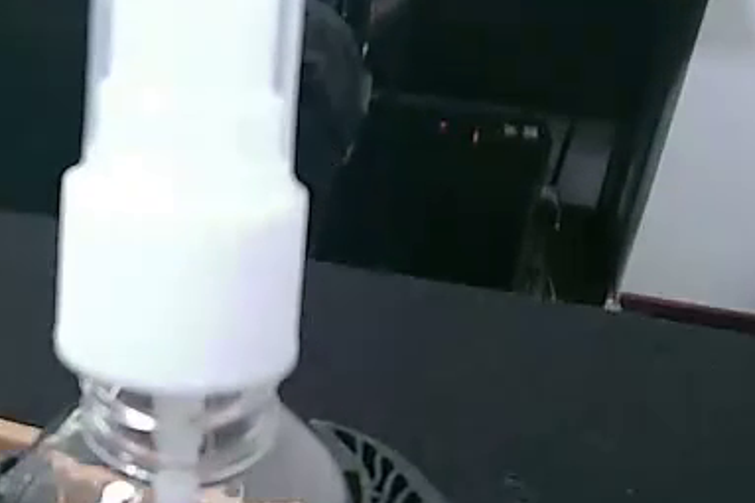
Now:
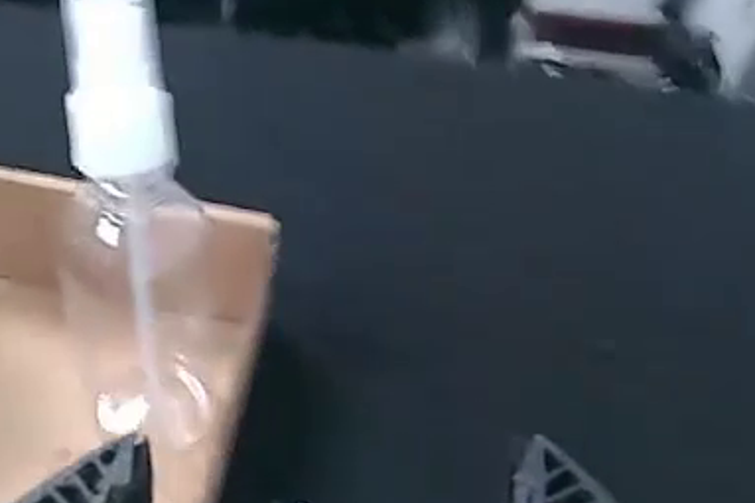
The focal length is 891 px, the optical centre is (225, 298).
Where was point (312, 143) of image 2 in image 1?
[505, 465]
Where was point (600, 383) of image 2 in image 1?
out of view
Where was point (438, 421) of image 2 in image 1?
out of view
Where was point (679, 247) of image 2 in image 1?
out of view
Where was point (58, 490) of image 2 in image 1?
on the gripper
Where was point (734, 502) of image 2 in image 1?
out of view
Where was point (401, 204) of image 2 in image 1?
out of view
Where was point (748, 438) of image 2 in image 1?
out of view
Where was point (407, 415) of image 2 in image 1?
out of view
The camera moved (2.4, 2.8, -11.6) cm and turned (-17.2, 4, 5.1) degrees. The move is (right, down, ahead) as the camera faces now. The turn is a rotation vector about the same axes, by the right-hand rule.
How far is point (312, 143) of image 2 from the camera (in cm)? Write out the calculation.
Match in image 1: (505, 465)
Lens distortion: small
Without the rotation = (505, 465) rotated by (17.2, -4, -5.1) degrees = (438, 173)
Parallax in x = 438 - 312 = 126 px
Pixels from centre = 438 - 225 = 213 px
Depth = (focal length * move right - pixels from centre * move ahead) / parallax = (891 * 2.4 - 213 * (-11.6)) / 126 = (2138.4 - (-2470.8)) / 126 = 4609.2 / 126 = 36.6 cm
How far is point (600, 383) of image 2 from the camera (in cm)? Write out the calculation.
Match in image 1: out of view, so can't triangulate
Depth: about 30.0 cm
